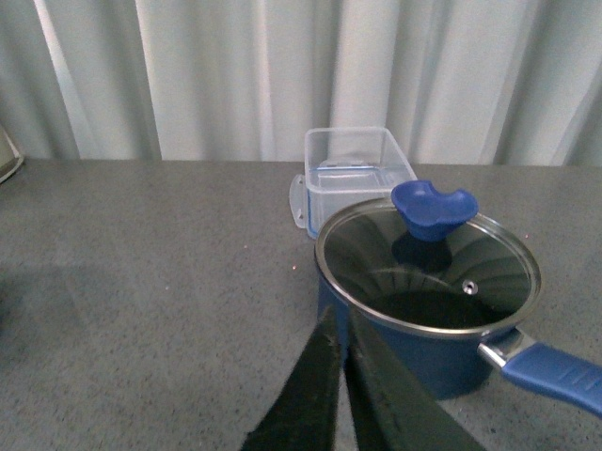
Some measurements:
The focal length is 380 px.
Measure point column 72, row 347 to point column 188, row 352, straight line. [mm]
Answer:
roughly 105 millimetres
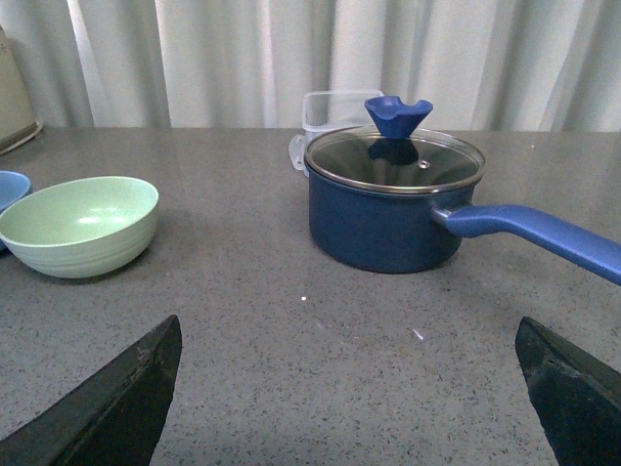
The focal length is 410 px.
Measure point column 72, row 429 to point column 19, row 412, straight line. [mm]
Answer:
roughly 253 millimetres
